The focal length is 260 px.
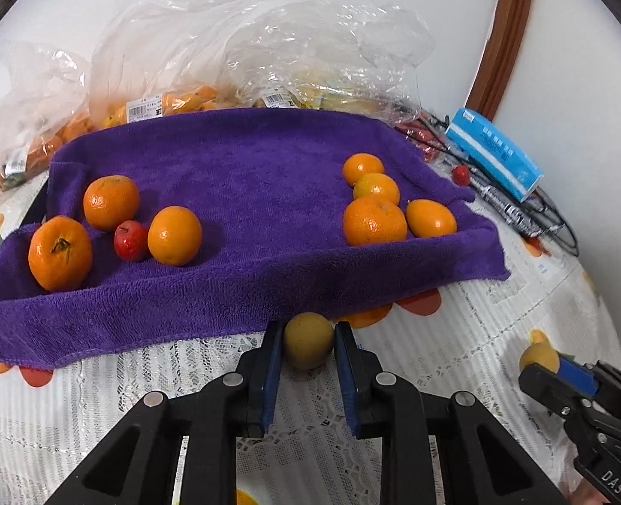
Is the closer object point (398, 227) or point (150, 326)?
point (150, 326)

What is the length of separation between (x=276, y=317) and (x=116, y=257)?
0.355 feet

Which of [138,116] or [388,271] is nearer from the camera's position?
[388,271]

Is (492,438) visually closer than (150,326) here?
Yes

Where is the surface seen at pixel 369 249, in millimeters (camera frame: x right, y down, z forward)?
(28, -1, 123)

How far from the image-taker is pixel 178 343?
0.112 meters

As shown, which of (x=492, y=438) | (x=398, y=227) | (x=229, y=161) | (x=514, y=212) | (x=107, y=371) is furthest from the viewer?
(x=514, y=212)

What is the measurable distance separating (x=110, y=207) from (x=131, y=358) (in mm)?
92

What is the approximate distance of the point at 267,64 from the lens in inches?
9.07

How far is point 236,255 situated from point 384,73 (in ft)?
0.820

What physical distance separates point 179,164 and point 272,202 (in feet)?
0.330

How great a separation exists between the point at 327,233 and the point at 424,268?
0.066 m

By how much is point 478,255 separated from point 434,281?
0.143ft

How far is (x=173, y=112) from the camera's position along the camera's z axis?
24.3 centimetres

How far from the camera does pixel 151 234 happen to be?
120 mm

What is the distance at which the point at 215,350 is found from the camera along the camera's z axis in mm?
114

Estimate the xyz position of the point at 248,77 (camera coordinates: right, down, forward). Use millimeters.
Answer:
(-67, -193, 239)

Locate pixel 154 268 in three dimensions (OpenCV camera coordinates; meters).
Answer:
(-0.089, 0.009, 0.133)

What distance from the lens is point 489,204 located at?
0.273m

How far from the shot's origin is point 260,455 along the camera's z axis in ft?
0.279

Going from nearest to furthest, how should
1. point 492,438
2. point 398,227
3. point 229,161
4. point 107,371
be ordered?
point 492,438, point 107,371, point 398,227, point 229,161

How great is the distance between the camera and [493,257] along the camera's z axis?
174 mm

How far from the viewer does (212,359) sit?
0.365ft
